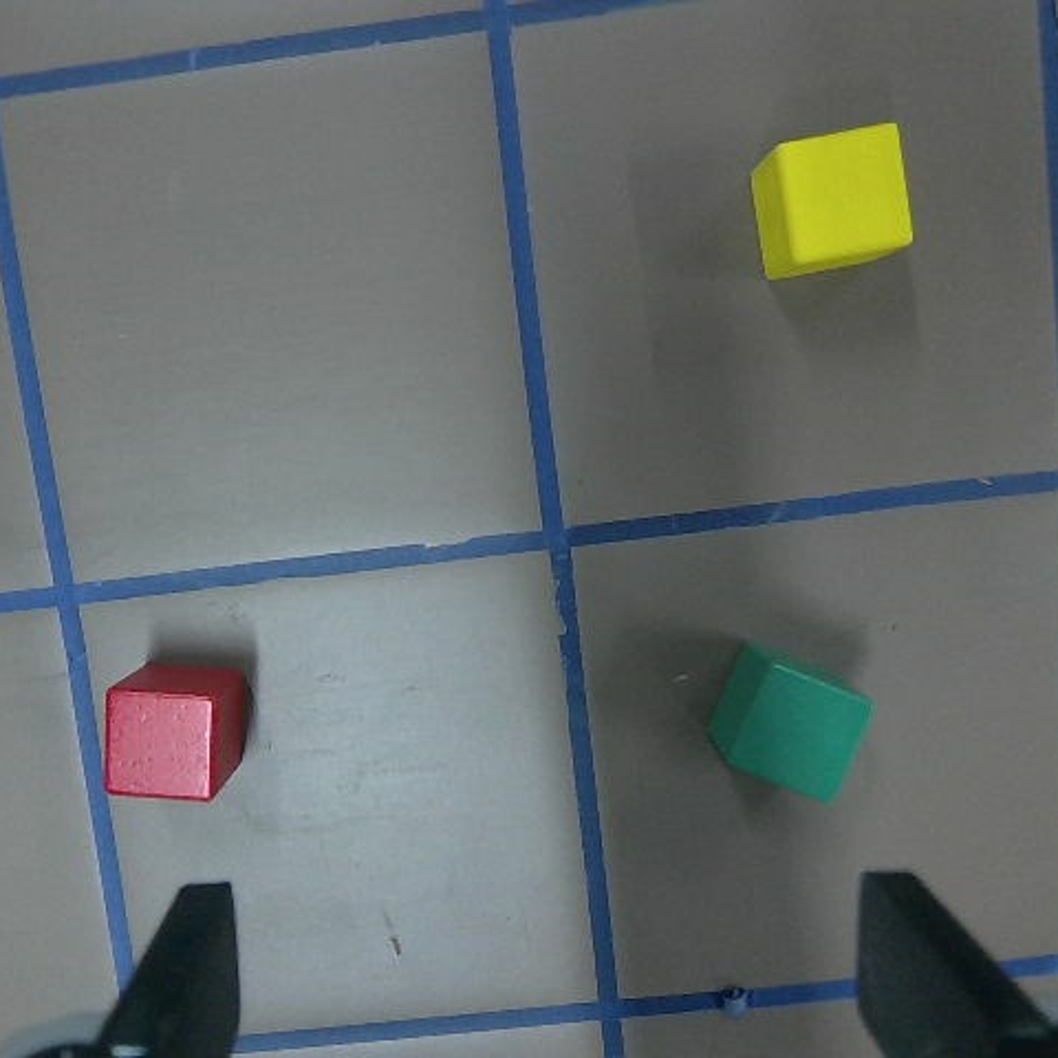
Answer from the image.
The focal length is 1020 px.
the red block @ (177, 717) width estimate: 6.4 centimeters.
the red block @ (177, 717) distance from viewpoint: 45.3 centimeters.
